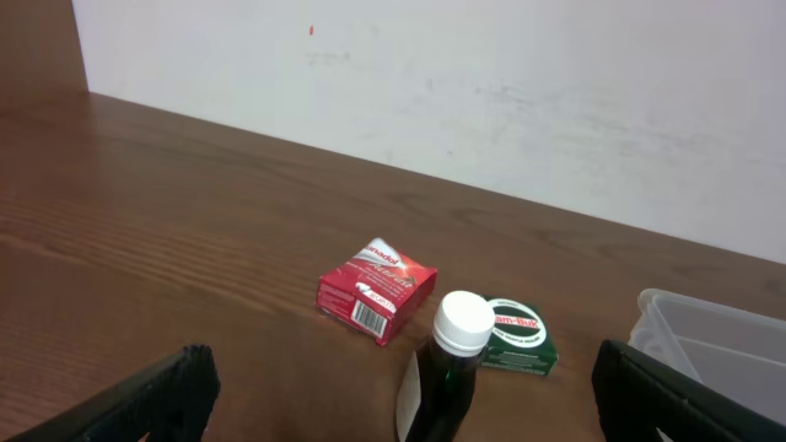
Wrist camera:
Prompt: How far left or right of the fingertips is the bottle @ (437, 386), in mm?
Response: right by 23

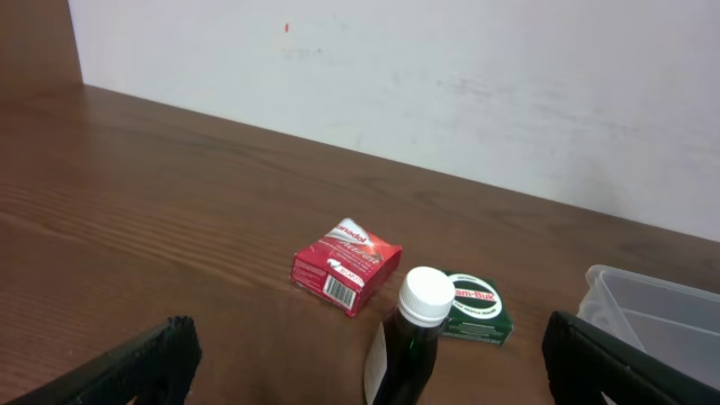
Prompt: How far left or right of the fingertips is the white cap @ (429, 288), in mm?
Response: right by 37

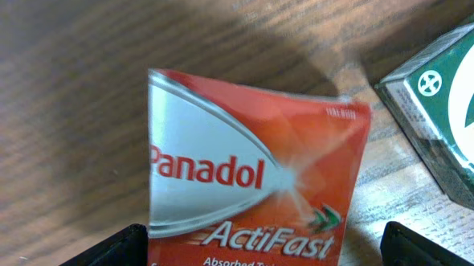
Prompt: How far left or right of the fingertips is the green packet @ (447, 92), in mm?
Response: right by 64

